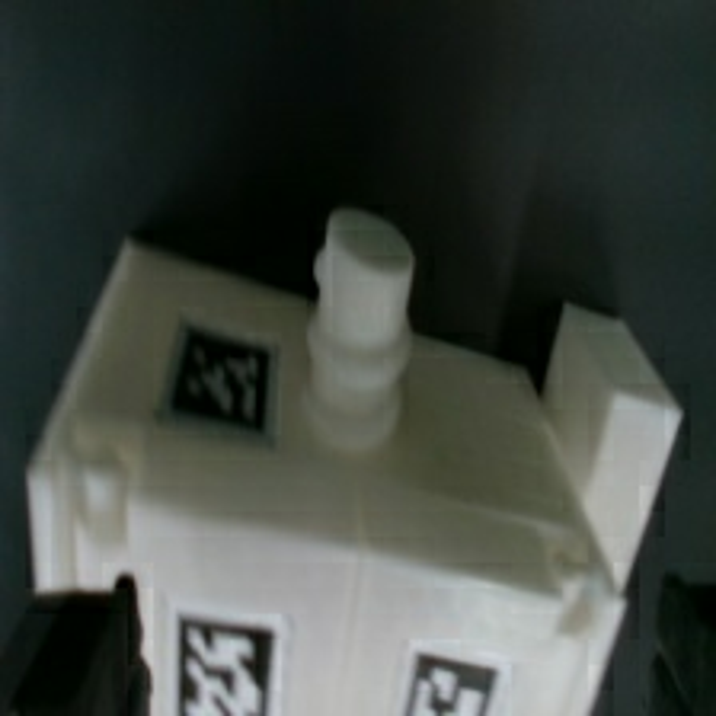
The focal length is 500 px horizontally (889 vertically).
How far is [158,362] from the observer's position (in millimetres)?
114

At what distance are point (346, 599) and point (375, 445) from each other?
2.2 cm

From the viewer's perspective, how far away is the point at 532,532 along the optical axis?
117 mm

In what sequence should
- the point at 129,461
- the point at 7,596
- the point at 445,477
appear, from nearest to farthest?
1. the point at 129,461
2. the point at 445,477
3. the point at 7,596

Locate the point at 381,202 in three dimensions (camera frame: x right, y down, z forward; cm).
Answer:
(0.5, -2.4, 14.3)

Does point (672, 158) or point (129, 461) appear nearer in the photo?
point (129, 461)

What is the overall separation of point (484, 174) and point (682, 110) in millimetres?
57

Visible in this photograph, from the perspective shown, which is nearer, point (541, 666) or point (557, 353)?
point (541, 666)

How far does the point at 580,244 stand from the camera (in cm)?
15.2

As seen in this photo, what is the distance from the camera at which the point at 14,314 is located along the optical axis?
5.62 inches

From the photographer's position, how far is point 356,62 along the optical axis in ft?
0.432

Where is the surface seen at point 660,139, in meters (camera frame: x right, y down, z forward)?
(0.085, -0.034, 0.145)

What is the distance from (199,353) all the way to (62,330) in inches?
2.11

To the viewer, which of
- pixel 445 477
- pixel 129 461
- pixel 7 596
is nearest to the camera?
pixel 129 461

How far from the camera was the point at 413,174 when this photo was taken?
14.1 cm

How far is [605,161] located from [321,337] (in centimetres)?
9.0

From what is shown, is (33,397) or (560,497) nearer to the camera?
(560,497)

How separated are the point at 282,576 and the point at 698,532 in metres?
0.168

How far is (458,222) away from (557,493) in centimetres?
5.0

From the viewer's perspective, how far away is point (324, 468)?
109mm

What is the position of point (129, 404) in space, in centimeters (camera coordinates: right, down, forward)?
(-4.8, 0.6, 10.4)

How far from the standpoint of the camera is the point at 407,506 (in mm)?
110

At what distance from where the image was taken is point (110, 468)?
0.312ft
